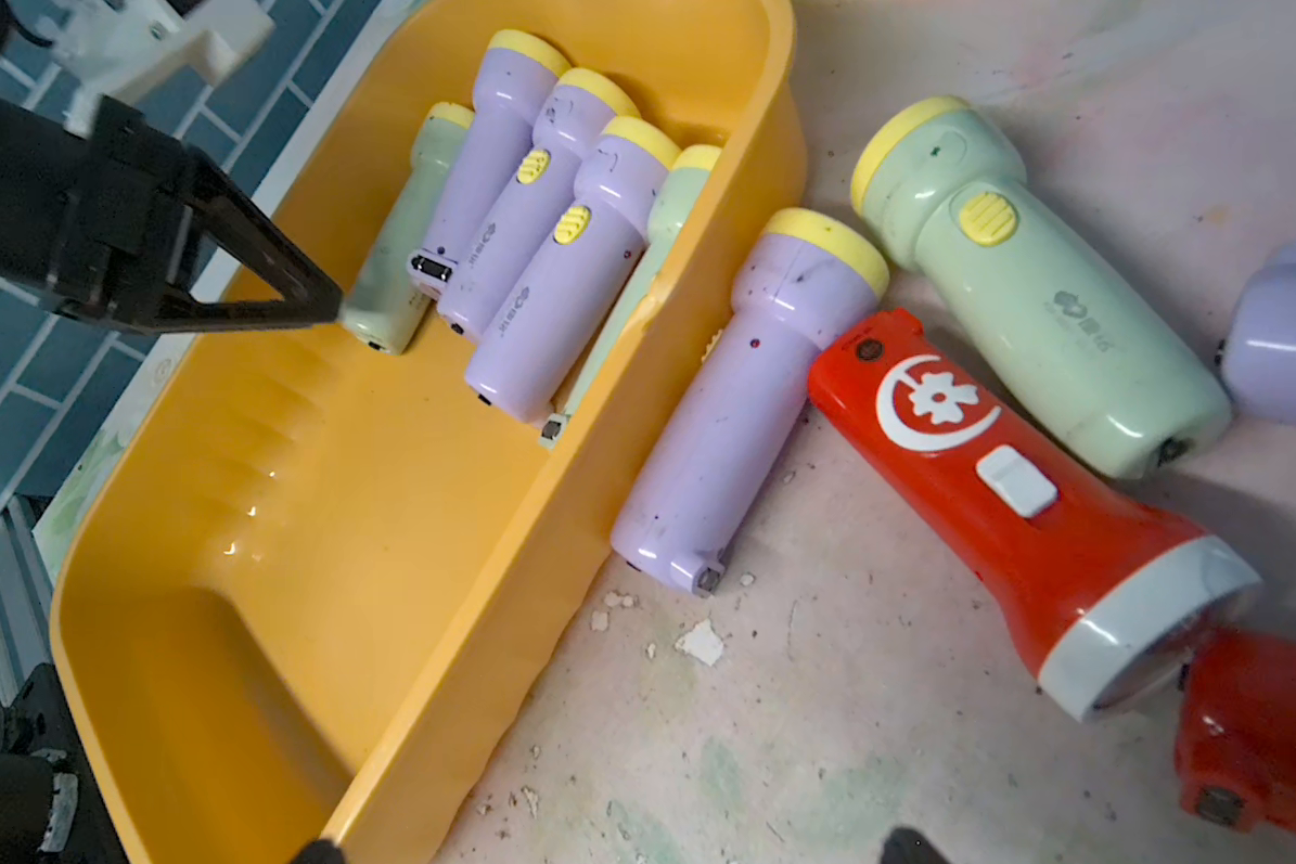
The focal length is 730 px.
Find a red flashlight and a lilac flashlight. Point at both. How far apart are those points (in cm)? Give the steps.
Red flashlight: at (1113, 582), depth ~ 15.8 cm
Lilac flashlight: at (809, 289), depth ~ 23.1 cm
Gap in the image plane ~ 8.5 cm
Depth gap = 23.1 - 15.8 = 7.3 cm
Distance = sqrt(gap in the image plane**2 + depth gap**2) = sqrt(8.5**2 + 7.3**2) = 11.2 cm
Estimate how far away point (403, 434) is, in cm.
36.5
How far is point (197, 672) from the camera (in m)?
0.341
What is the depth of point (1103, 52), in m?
0.255
